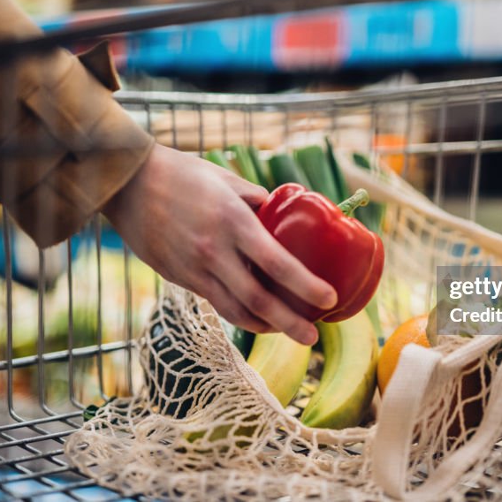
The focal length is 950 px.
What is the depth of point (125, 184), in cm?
48.4
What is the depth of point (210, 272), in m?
0.48
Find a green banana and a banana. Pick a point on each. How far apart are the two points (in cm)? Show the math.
Green banana: pixel (276, 376), depth ~ 61.2 cm
Banana: pixel (345, 374), depth ~ 62.2 cm
Offset across the image ~ 4.4 cm
Depth offset = 62.2 - 61.2 = 1.0 cm
Straight-line distance = sqrt(offset across the image**2 + depth offset**2) = sqrt(4.4**2 + 1.0**2) = 4.5 cm
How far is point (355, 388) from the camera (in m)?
0.61
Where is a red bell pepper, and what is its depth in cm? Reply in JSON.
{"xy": [323, 247], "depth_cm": 56.3}
